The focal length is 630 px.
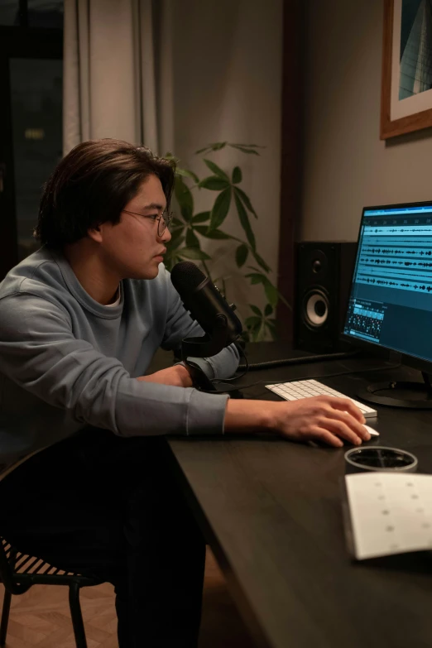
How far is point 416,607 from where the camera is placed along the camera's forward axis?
0.61m

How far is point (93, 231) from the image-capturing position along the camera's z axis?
1380 mm

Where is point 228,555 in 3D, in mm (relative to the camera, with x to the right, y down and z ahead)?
(14, 261, 712)

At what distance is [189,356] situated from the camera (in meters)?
1.45

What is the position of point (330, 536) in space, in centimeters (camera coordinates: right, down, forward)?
(14, 25, 76)

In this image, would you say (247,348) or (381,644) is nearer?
(381,644)

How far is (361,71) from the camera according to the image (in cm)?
220

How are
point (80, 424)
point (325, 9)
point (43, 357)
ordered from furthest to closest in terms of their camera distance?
point (325, 9)
point (80, 424)
point (43, 357)

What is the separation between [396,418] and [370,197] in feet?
3.74

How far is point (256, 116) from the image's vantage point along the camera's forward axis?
9.13 ft

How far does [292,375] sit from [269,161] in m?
1.47

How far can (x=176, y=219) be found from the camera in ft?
8.41

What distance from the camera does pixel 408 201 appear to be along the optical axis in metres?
1.92

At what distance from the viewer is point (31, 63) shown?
2.97 metres

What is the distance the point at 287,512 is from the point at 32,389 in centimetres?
56

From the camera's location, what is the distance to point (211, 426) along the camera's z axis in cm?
111

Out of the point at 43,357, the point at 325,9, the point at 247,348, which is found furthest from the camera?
the point at 325,9

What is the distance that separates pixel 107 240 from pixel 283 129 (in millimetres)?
1671

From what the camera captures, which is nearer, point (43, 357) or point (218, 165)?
point (43, 357)

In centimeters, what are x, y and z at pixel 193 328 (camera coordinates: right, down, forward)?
(-6, 1, 169)

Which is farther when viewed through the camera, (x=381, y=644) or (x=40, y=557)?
(x=40, y=557)

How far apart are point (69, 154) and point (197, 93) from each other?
1.58 meters

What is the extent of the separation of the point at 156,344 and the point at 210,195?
1.31 metres
